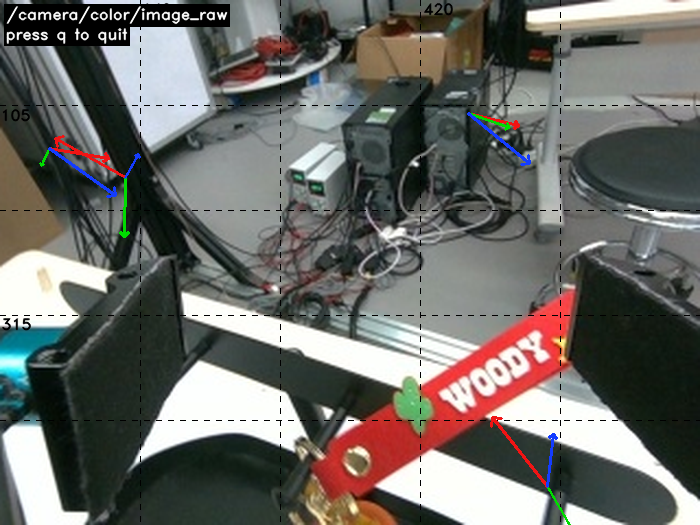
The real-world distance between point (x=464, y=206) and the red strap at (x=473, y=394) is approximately 1545 millimetres.
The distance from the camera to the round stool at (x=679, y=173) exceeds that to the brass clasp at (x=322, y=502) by 706 millimetres.
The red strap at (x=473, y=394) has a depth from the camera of 132 millimetres.
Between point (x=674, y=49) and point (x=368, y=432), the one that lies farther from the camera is point (x=674, y=49).
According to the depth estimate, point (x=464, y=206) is 1620 millimetres from the camera.
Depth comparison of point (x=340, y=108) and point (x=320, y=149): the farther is point (x=340, y=108).
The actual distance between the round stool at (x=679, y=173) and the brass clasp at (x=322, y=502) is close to 940 millimetres.
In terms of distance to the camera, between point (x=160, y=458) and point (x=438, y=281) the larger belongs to point (x=438, y=281).
